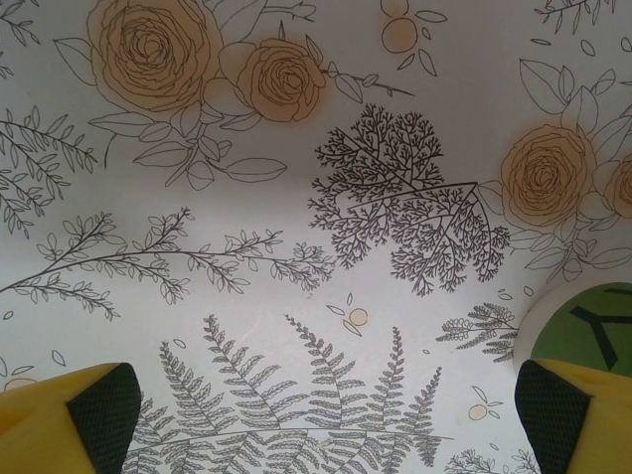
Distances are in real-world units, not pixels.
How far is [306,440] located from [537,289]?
0.377 feet

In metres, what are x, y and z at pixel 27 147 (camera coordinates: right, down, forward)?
(-0.093, -0.029, 0.124)

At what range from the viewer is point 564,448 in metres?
0.077

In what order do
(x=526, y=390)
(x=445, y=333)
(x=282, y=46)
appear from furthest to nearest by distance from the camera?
(x=445, y=333)
(x=282, y=46)
(x=526, y=390)

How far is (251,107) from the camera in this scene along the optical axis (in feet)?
0.426

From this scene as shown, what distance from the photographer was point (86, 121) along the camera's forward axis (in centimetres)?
12.4

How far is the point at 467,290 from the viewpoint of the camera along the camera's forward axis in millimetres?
155

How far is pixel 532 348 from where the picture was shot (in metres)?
0.155

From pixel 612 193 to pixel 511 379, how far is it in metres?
0.088

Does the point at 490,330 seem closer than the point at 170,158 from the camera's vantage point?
No

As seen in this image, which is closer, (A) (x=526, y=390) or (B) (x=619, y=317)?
(A) (x=526, y=390)

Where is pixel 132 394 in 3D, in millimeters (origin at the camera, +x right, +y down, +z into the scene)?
(-45, 38, 93)

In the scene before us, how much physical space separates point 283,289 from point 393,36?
0.317 feet

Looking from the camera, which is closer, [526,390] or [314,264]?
[526,390]

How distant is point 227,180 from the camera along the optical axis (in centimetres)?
13.4

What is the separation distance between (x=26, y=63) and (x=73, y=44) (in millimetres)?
15

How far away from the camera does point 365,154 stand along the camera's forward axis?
13.8 centimetres

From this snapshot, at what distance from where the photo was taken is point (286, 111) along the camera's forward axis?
131 millimetres

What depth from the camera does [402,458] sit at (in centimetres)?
16.9

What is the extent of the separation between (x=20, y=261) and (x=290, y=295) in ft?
0.305

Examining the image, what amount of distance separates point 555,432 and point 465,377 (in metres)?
0.087

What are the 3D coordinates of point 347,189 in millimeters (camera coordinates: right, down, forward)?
(11, -17, 140)

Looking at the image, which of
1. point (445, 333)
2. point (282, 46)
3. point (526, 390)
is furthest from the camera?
point (445, 333)
